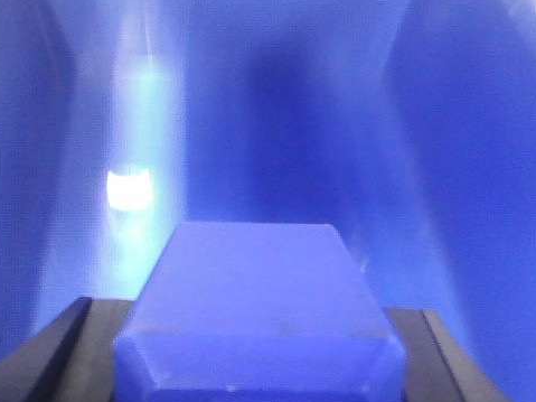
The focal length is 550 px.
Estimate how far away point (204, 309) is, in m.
0.088
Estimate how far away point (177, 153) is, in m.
0.461
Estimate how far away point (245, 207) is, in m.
0.433
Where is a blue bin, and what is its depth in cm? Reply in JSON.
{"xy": [411, 113], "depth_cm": 46.1}
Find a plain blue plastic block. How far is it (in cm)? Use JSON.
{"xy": [259, 354], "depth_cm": 7.6}
